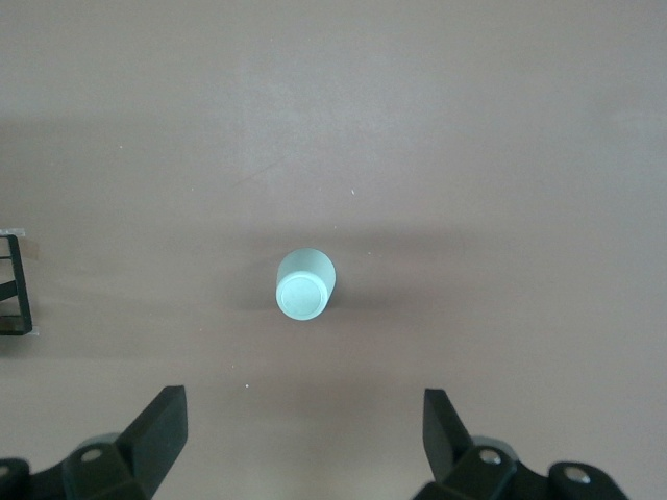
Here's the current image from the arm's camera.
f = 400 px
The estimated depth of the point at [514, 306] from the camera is 52.9 cm.
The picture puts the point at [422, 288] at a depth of 52.3 cm.
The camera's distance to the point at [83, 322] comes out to 53.1 cm.
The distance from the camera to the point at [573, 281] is 52.3 cm.
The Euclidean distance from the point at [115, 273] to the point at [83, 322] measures 8.3 cm.
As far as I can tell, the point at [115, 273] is 51.7 cm from the camera.
